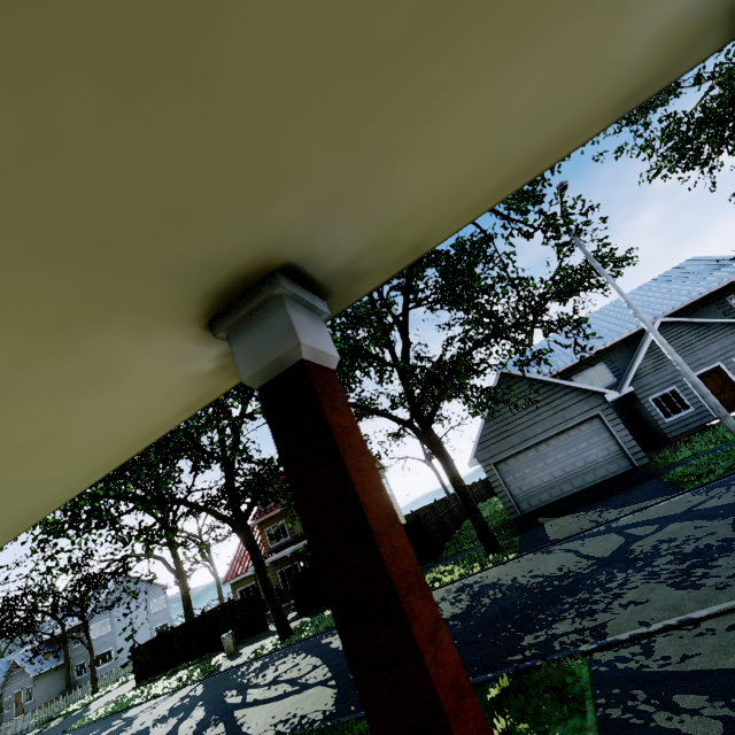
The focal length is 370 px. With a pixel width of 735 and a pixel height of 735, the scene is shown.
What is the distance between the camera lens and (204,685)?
1517cm

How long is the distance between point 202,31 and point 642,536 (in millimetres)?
11684

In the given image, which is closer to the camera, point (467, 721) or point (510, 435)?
point (467, 721)

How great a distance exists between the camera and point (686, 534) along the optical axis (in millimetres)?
7797

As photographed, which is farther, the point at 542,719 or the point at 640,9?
the point at 542,719

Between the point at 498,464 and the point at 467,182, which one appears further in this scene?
the point at 498,464

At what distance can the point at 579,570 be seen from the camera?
8602mm

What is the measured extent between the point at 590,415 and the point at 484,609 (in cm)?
1035

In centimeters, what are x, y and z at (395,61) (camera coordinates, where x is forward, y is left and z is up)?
(51, -4, 43)

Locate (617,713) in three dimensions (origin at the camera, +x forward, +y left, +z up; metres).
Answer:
(3.96, -2.69, -3.73)

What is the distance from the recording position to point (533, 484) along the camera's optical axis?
16375mm

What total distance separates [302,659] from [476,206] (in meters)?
15.2

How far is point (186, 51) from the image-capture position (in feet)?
1.35

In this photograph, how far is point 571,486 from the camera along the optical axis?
51.7ft

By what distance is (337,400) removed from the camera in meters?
0.77

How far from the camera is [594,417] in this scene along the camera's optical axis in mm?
15859

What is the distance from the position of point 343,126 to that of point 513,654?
827 centimetres

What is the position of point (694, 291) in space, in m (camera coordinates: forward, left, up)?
(21.66, -19.25, 4.50)

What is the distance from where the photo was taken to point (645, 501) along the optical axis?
11523 millimetres

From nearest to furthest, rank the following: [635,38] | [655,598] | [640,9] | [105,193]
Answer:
[105,193]
[640,9]
[635,38]
[655,598]

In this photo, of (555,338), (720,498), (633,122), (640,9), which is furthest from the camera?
(555,338)

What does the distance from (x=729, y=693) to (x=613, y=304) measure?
2862 centimetres

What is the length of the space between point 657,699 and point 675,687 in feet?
0.86
